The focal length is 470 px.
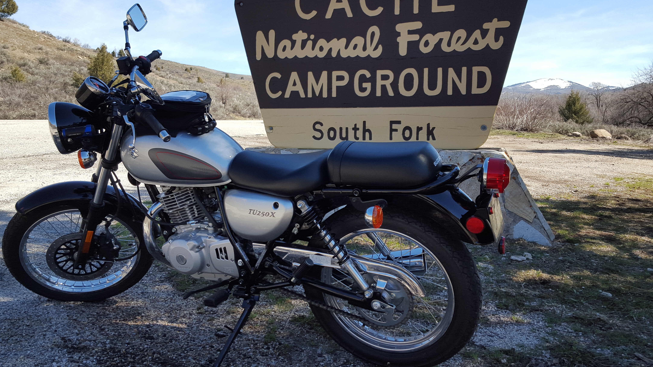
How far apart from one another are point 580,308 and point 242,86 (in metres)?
63.0

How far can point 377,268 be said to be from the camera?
93.8 inches

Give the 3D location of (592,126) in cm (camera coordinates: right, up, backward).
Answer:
(1319, 284, -2383)

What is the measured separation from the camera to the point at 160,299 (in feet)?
10.2

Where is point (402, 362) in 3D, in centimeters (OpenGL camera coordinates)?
(38, -90, -238)

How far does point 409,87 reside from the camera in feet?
14.3

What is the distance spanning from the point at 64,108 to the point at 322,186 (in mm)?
1606

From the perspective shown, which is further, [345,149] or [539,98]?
[539,98]

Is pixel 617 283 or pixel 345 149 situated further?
pixel 617 283

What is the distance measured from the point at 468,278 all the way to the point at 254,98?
124 feet

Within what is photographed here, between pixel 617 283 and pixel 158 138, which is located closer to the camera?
pixel 158 138

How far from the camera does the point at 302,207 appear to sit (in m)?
2.31

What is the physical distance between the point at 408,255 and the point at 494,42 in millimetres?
2513

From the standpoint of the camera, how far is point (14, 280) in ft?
10.8

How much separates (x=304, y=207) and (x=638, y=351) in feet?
6.39

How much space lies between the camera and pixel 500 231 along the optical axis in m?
2.31

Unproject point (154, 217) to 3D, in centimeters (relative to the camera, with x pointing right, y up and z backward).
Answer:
(-100, -19, -267)

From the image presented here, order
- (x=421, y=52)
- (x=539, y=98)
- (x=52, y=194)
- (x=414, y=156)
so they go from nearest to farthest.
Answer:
1. (x=414, y=156)
2. (x=52, y=194)
3. (x=421, y=52)
4. (x=539, y=98)

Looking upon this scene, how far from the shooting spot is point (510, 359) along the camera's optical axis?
2.50 metres

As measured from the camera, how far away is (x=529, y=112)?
2103cm

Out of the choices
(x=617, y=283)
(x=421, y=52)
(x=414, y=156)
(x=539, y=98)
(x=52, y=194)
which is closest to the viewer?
(x=414, y=156)

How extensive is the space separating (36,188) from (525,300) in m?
5.90

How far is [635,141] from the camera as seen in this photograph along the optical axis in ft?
55.9
